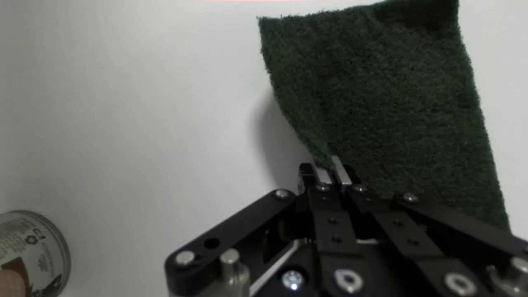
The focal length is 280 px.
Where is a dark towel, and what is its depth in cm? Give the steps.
Position in the image: (404, 95)
Edge pixels: (303, 143), (479, 103)
Size in the image = √((479 - 303)² + (143 - 103)²) = 180 px
Physical size ≈ 10.2 cm
Depth = focal length · physical size / size in the image = 280 · 10.2 / 180 = 15.9 cm
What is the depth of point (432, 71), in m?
0.162
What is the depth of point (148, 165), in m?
0.192
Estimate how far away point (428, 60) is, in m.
0.162
